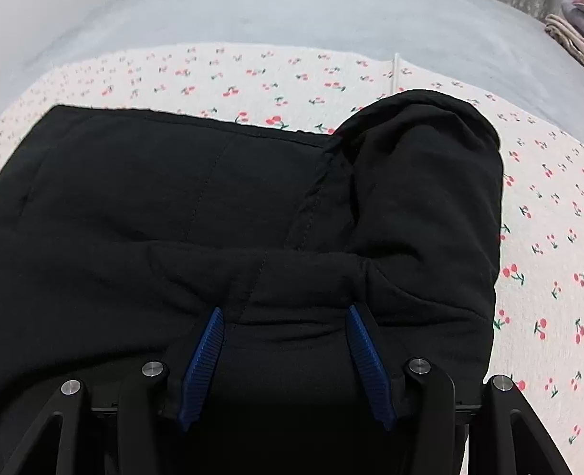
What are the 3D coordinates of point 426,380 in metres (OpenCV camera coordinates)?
(0.034, 0.036, 0.063)

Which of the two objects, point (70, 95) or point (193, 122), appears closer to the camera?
point (193, 122)

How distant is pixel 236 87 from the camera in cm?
18.9

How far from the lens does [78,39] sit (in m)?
0.317

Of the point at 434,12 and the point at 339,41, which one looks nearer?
the point at 339,41

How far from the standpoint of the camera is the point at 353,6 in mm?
285

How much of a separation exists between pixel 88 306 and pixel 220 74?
0.186 m

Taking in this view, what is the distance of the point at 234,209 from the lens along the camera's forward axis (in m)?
0.134

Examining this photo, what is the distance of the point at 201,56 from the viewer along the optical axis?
219 mm

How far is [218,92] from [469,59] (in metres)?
0.252

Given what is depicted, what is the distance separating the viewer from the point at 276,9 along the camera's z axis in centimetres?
27.6

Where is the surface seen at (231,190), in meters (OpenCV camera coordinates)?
(-0.029, -0.022, 0.137)

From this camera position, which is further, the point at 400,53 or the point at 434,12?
the point at 434,12

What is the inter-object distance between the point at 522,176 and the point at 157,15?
48.2cm

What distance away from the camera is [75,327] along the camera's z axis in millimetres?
96

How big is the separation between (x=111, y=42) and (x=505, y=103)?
45.8 centimetres

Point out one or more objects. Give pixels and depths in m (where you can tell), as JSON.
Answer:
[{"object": "jacket", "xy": [188, 211]}, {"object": "cherry sheet", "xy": [570, 283]}, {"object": "grey bedspread", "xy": [284, 5], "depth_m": 0.284}]

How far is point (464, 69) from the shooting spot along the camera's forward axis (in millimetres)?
210
